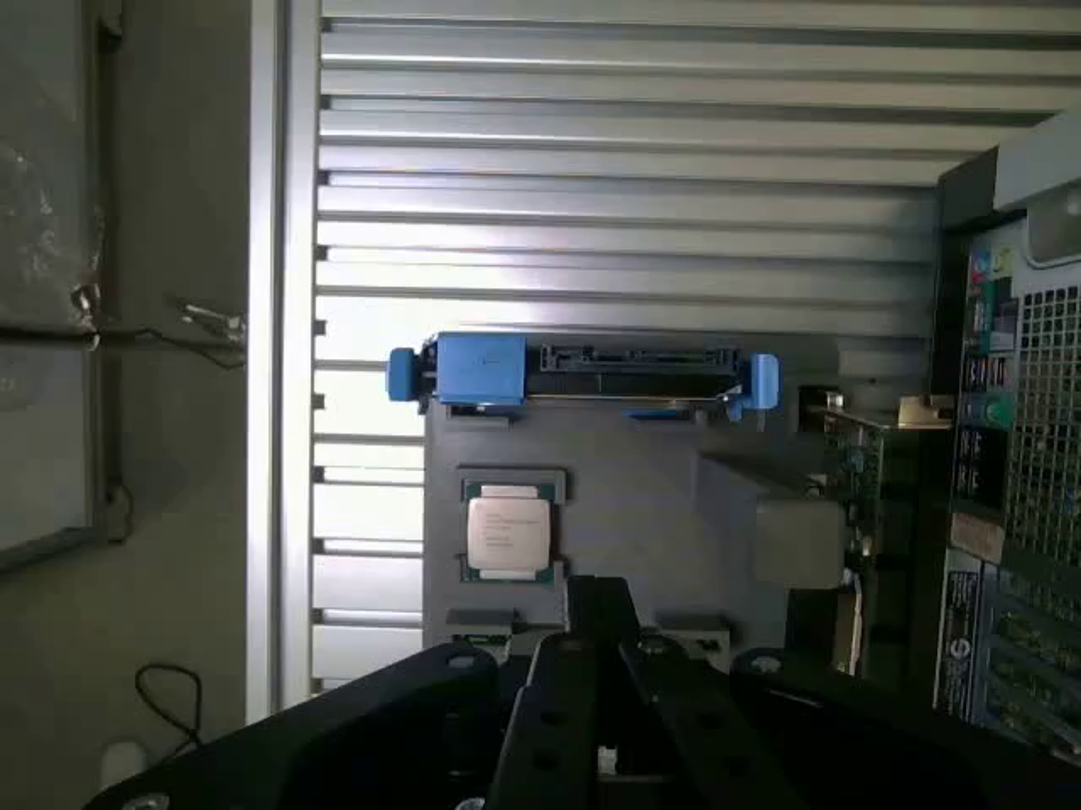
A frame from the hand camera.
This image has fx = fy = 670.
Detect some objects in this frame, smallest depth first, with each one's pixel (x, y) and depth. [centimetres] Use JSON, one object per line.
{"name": "blue and black bracket", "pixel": [472, 370], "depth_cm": 19.7}
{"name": "black cable", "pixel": [115, 488], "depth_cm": 121.1}
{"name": "black cable", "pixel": [191, 733], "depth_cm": 125.0}

